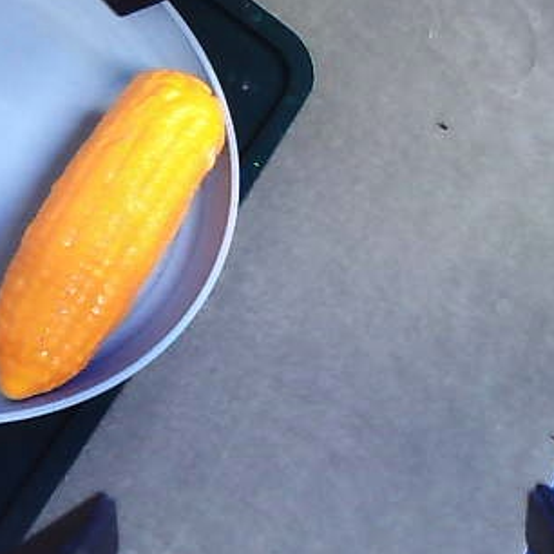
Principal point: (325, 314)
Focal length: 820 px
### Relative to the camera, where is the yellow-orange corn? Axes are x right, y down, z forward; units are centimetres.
(-7.9, -2.9, 29.4)

